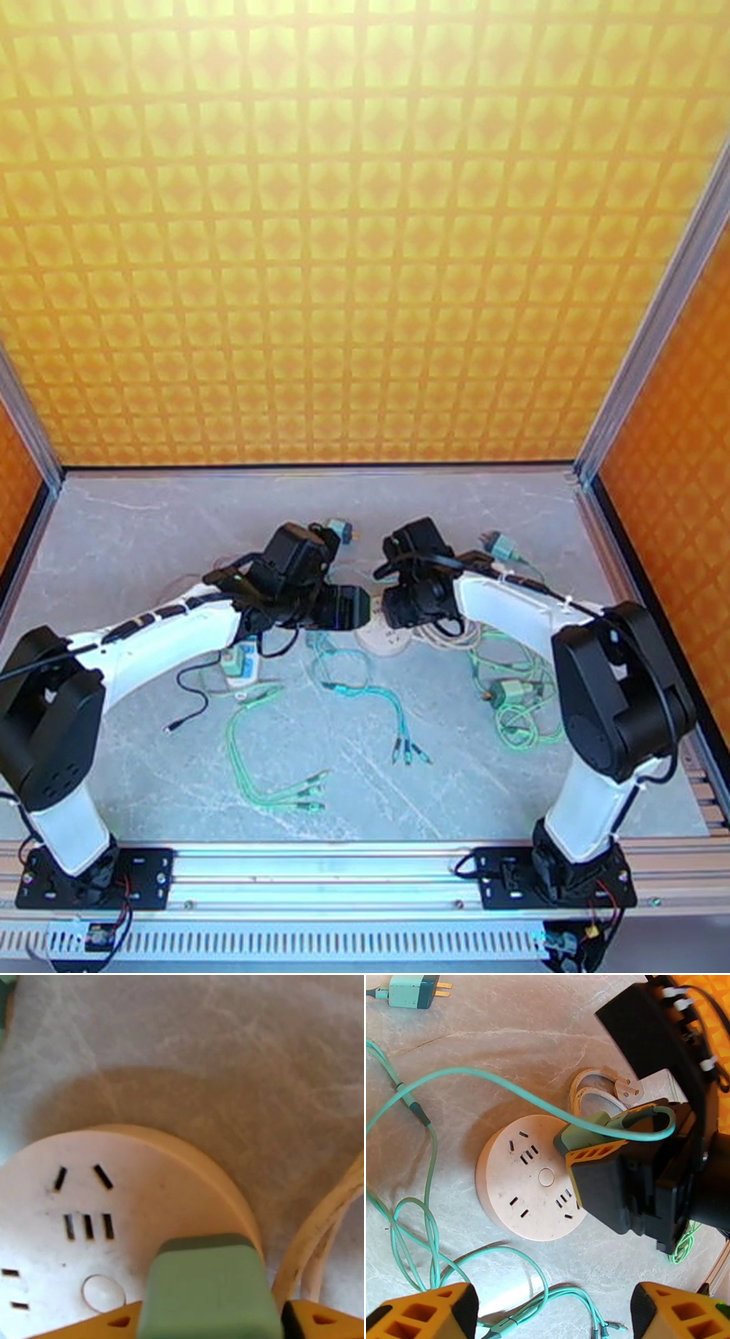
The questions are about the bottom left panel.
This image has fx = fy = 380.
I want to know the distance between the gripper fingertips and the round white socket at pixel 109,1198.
Estimated at 43 mm.
